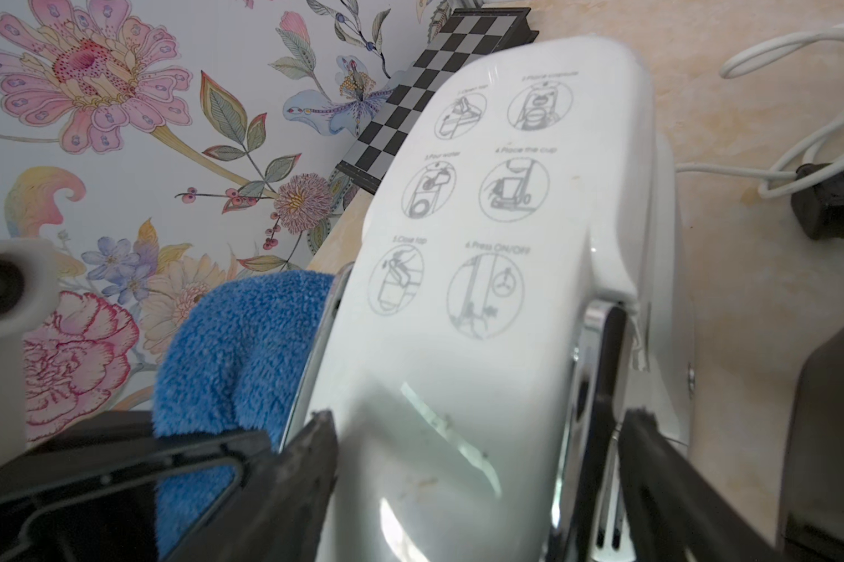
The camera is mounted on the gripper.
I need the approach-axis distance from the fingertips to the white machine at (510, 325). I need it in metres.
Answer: approx. 0.009 metres
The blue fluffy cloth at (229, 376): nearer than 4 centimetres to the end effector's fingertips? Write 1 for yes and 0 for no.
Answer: 0
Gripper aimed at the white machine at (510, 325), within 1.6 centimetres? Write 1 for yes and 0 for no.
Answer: 0
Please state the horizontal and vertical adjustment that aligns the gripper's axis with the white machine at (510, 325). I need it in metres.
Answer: right 0.007 metres / up 0.027 metres
